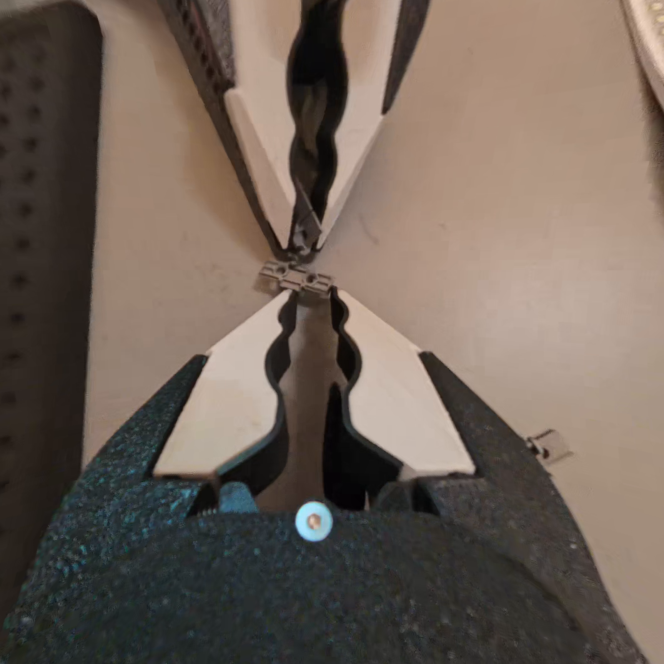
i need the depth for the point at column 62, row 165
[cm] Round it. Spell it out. eighteen centimetres
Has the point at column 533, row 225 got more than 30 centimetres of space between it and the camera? no
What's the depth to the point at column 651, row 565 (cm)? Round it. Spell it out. thirteen centimetres
